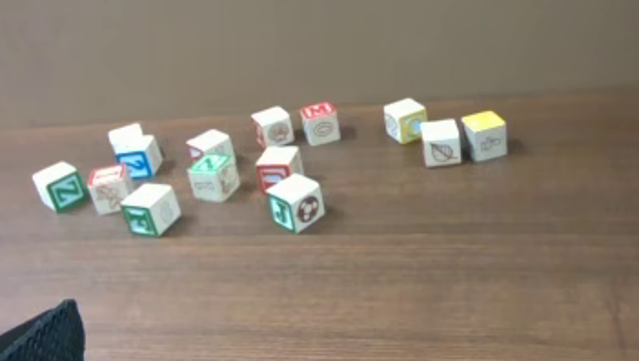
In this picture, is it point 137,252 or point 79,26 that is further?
point 79,26

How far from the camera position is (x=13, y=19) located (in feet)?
2.214

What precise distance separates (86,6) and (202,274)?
1.237ft

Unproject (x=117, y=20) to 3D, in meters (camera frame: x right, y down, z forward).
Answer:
(-0.220, -0.175, 0.652)

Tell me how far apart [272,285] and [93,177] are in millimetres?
217

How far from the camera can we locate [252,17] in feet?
2.028

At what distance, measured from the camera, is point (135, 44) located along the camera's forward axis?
664 mm

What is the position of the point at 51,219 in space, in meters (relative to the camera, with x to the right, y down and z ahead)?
(-0.232, 0.033, 0.540)

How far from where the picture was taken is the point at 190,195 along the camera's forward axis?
0.535 meters

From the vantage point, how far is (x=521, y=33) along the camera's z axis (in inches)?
22.44

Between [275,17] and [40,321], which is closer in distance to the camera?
[40,321]

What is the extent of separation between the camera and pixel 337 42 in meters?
0.615

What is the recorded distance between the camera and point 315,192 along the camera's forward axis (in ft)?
1.486

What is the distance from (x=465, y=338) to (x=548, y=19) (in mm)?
361

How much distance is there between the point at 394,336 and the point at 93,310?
0.208 m

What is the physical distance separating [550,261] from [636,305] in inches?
2.29

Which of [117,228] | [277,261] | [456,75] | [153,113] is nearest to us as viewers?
[277,261]

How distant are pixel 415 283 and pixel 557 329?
91 millimetres

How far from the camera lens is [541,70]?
58.6 centimetres

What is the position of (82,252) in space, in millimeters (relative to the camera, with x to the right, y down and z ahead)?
(-185, 55, 487)

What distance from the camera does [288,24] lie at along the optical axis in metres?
0.614

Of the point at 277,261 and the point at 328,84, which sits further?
the point at 328,84

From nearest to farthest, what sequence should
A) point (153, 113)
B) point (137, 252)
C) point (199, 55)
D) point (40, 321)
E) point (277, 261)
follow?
1. point (40, 321)
2. point (277, 261)
3. point (137, 252)
4. point (199, 55)
5. point (153, 113)
